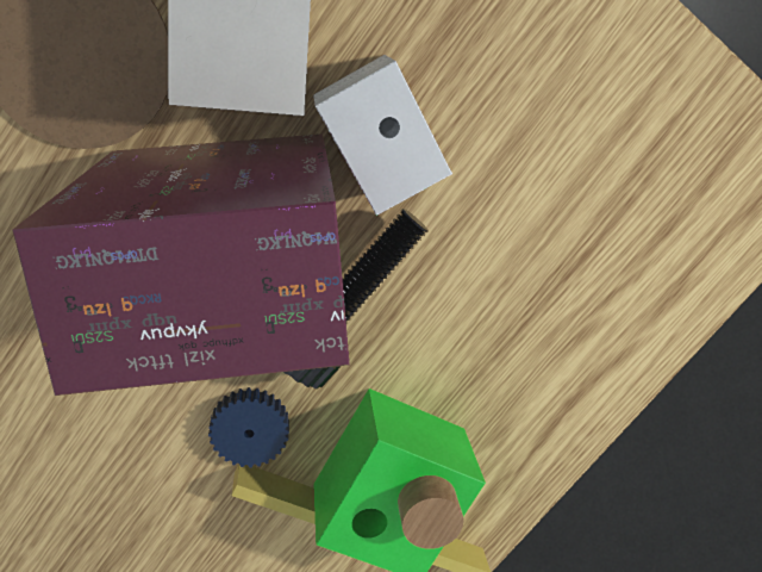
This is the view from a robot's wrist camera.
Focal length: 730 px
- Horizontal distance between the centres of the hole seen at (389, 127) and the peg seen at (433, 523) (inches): 8.4
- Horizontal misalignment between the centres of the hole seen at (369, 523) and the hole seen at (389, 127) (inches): 8.9
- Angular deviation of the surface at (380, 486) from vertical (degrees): 90
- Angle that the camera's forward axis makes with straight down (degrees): 22
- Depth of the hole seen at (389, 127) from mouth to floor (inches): 0.8
